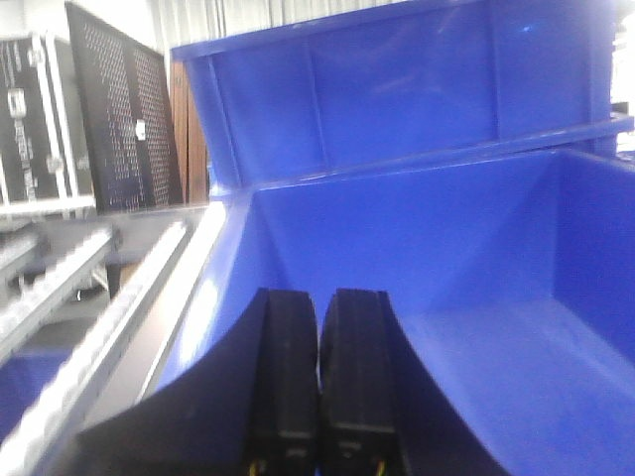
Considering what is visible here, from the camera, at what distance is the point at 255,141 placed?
1.670 feet

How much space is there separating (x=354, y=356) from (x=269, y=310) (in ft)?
0.083

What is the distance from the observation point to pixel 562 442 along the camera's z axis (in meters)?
0.359

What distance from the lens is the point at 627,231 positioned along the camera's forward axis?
0.412 metres

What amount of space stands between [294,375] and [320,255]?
426 mm

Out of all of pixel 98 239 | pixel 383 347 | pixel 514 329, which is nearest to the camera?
pixel 383 347

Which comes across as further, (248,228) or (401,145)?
(401,145)

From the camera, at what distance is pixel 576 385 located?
0.411m

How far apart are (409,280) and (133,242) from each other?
70.6 centimetres

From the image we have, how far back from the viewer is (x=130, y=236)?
1051mm

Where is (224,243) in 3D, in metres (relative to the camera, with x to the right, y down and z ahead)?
(-0.059, 0.020, 0.361)

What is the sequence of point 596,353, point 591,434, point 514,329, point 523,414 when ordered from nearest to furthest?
point 591,434 < point 523,414 < point 596,353 < point 514,329

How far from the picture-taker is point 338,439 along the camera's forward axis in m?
0.075

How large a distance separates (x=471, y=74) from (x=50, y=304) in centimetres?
68.9

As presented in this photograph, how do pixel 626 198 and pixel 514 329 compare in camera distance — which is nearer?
pixel 626 198

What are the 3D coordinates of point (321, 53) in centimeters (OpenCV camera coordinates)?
(1.7, -16.2, 48.8)

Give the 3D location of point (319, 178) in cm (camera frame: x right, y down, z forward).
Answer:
(1.6, -4.0, 50.5)

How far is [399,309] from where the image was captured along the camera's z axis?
0.541 m

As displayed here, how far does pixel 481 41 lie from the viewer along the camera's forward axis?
1.629 ft

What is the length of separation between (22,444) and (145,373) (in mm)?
110

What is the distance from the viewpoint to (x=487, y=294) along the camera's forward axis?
540 millimetres

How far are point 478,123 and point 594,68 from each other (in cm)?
12.9

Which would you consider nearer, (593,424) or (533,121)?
(593,424)
